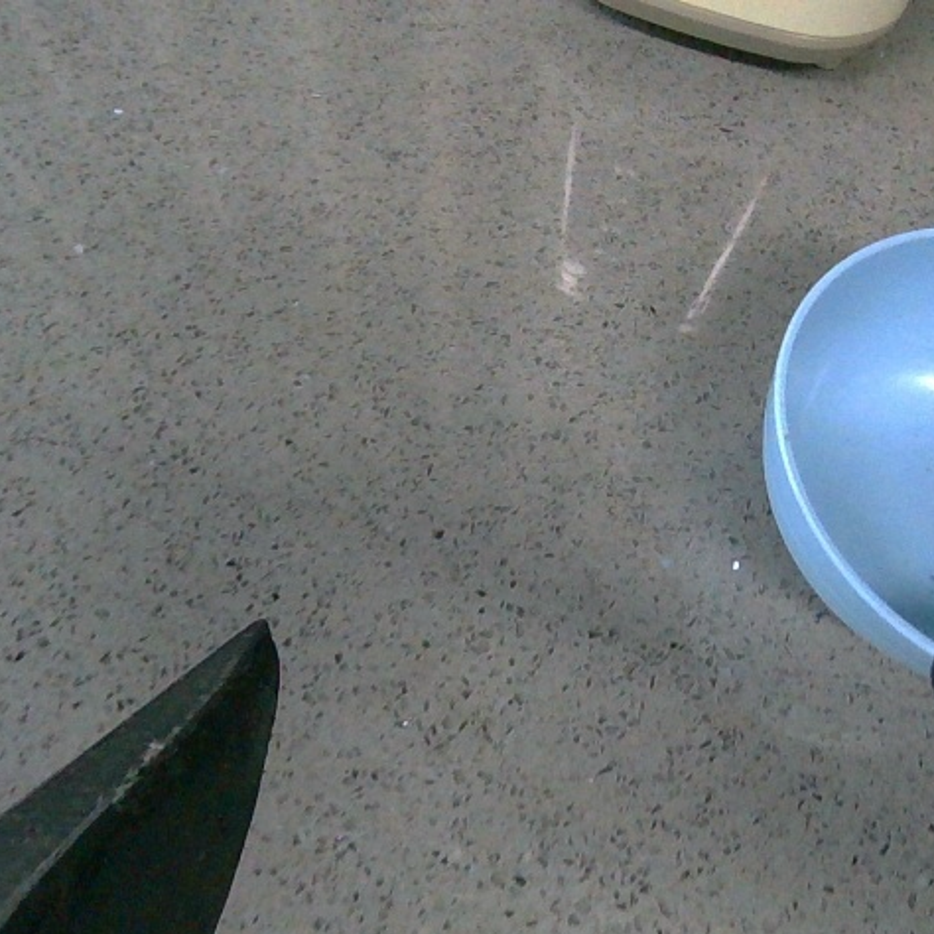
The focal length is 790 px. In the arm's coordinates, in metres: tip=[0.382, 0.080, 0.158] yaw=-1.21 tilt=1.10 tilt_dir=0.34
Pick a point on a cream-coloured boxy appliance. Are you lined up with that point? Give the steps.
Cream-coloured boxy appliance: pixel (797, 30)
Where the gripper would land if lowered vertically: (525, 816)
Error right in the image ≈ 0.100 m
Error up in the image ≈ 0.279 m
Image right, in the arm's axes = (cos(yaw), sin(yaw)) = (cos(-1.21), sin(-1.21)) = (0.353, -0.936)
Image up, in the arm's axes = (-sin(yaw), cos(yaw)) = (0.936, 0.353)
Move = error right * image right + error up * image up = 0.100 * (0.353, -0.936) + 0.279 * (0.936, 0.353) = (0.296, 0.005) m
Target = tip + move = (0.382, 0.080) + (0.296, 0.005) = (0.678, 0.085) m
Distance to move = sqrt(0.296^2 + 0.005^2) = 0.296 m
Lined up (within 0.02 m)? 0.296 >= 0.02, so no
